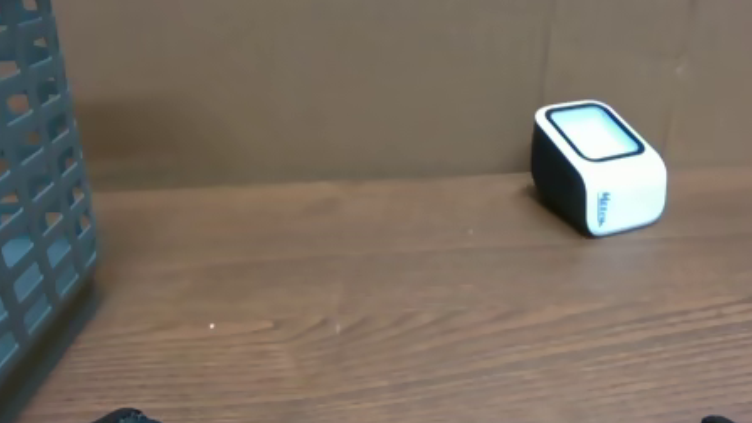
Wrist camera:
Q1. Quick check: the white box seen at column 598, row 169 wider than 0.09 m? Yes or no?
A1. Yes.

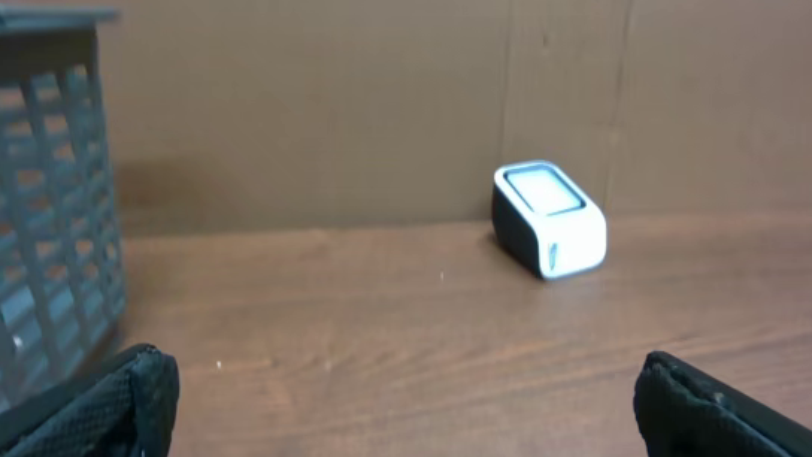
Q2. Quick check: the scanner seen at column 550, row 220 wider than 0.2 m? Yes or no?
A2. No.

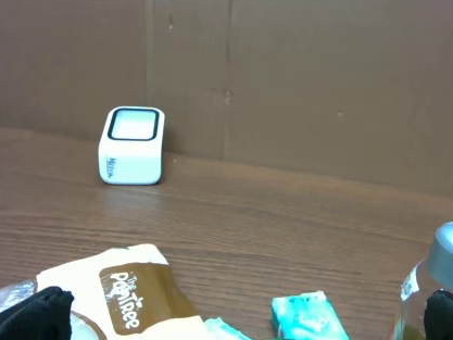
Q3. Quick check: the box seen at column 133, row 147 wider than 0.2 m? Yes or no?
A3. No.

